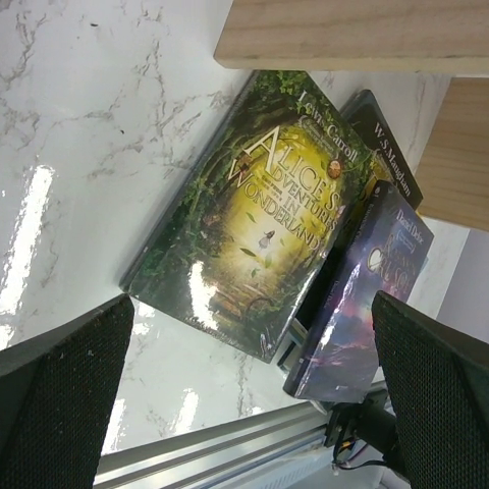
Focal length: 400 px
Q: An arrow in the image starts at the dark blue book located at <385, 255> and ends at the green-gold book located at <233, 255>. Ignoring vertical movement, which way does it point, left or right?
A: left
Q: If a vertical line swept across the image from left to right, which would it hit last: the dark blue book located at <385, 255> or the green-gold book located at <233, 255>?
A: the dark blue book
